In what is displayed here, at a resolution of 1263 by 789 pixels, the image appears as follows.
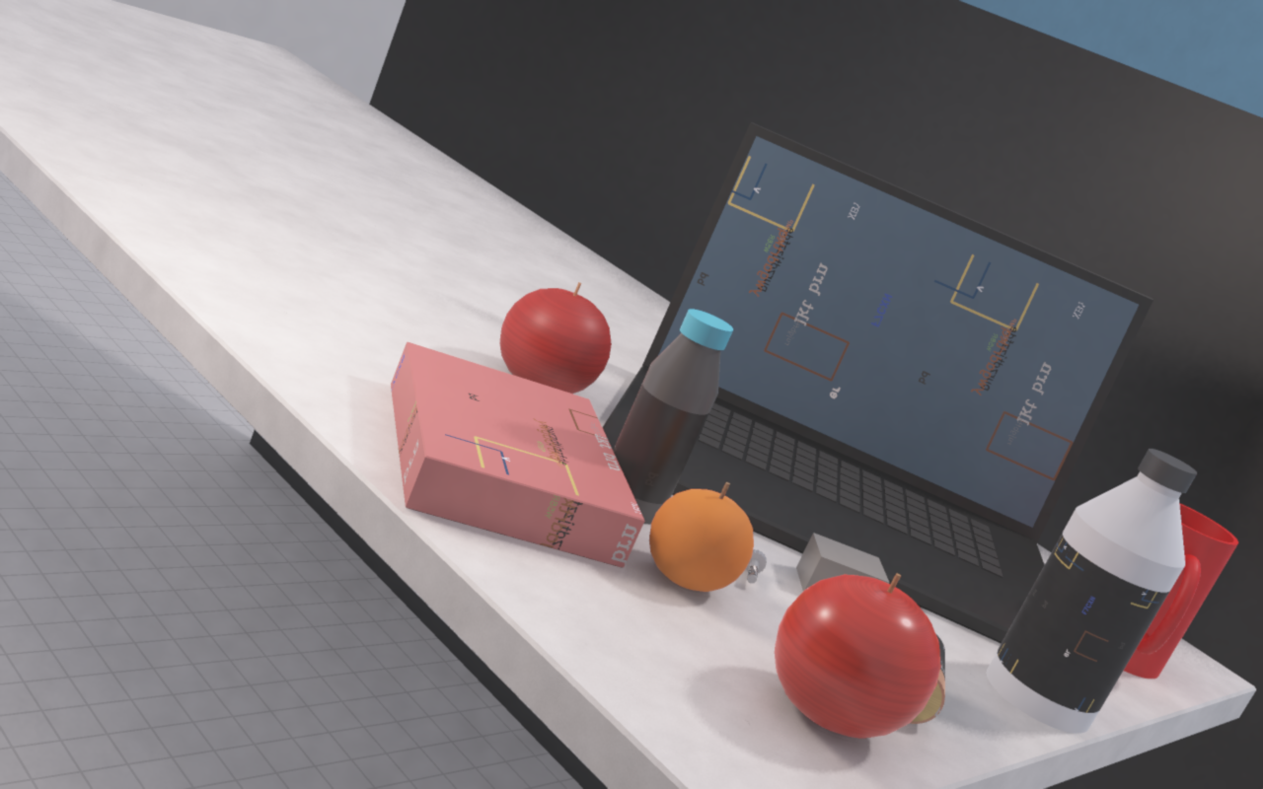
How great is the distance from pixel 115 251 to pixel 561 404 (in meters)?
0.331

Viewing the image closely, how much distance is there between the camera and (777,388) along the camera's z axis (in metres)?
1.158

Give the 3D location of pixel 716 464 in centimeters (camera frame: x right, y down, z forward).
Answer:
(6.1, 5.0, 100.1)

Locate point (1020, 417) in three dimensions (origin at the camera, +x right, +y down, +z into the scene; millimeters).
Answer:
(319, 19, 1145)

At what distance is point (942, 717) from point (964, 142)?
2.692 feet

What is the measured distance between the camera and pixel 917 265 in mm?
1144

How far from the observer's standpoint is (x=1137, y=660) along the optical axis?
0.977 metres

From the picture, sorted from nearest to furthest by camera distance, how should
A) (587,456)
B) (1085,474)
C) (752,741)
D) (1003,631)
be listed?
(752,741) → (587,456) → (1003,631) → (1085,474)

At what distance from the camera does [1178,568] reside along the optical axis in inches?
32.04

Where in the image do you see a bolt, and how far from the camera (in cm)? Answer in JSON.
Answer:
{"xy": [756, 565], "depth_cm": 85.6}

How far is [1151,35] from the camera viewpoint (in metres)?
4.226

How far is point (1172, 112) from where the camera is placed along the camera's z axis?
51.64 inches

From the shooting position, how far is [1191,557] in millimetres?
942

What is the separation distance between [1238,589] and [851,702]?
2.360ft

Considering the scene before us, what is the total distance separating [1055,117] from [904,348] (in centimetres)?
39.1

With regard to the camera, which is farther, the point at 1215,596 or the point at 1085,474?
the point at 1085,474

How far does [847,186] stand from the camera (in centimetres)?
114.4

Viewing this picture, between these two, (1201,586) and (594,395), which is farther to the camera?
(594,395)
